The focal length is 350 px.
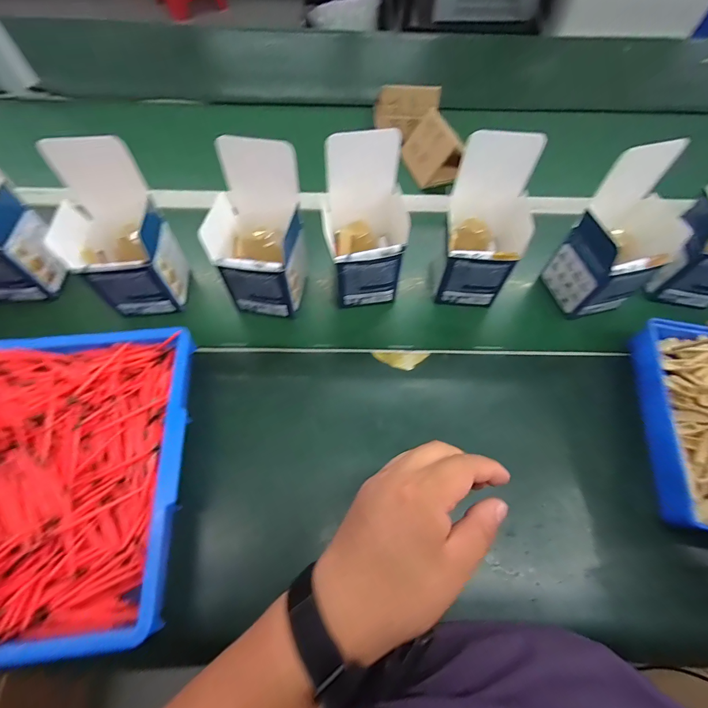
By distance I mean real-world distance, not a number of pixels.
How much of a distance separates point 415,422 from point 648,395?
0.27m

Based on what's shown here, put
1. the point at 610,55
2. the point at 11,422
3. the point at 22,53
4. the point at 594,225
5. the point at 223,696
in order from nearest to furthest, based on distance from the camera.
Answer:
the point at 223,696, the point at 11,422, the point at 594,225, the point at 22,53, the point at 610,55

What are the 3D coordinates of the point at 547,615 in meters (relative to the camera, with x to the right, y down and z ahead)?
(0.176, 0.238, 0.320)

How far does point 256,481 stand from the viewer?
1.294 ft

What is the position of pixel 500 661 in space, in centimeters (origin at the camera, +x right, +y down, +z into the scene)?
(10.6, 22.2, 25.4)

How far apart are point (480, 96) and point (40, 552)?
1150mm

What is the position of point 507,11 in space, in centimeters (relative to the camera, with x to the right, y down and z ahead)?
(61.7, -137.3, 141.1)

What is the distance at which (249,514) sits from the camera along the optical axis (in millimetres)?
389

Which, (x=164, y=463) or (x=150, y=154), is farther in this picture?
(x=150, y=154)

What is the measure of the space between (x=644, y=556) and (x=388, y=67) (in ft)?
3.10

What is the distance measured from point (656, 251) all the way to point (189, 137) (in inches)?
34.23

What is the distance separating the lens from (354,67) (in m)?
0.75

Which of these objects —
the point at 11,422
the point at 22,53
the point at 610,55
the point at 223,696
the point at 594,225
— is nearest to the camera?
the point at 223,696

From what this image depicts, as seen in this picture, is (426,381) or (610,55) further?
(610,55)

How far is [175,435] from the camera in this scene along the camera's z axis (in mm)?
344

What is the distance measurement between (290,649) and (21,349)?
0.41 meters

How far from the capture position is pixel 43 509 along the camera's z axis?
31.5cm

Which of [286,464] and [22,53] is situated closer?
[286,464]

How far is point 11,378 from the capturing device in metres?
0.36

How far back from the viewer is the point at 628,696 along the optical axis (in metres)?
0.24

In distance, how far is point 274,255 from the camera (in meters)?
0.42

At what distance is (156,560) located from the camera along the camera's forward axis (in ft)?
0.97

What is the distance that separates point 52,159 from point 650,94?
1.28m
